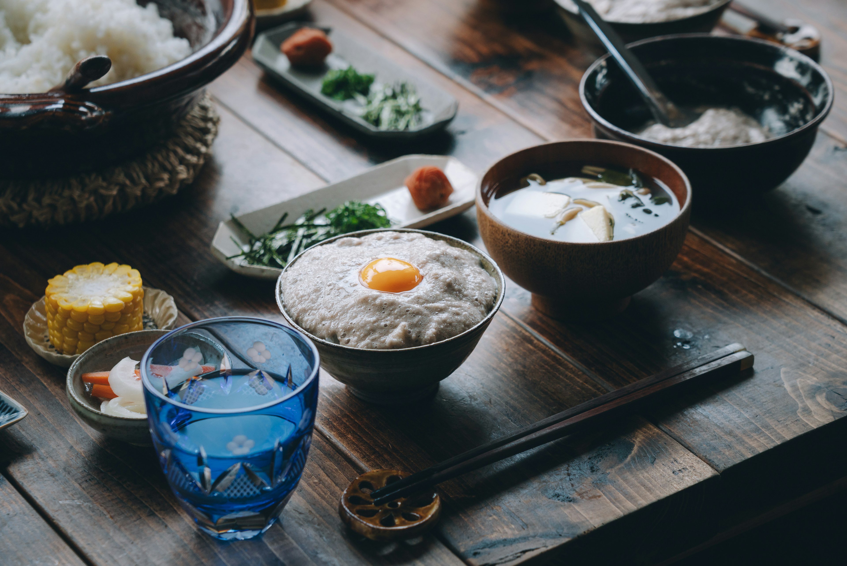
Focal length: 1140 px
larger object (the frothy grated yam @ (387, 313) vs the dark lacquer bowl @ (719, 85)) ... The dark lacquer bowl
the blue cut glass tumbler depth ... 48.1 cm
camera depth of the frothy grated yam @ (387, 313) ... 54.5 cm
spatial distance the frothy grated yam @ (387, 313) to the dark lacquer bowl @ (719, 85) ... 37.8 cm
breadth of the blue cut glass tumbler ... 7.2 cm
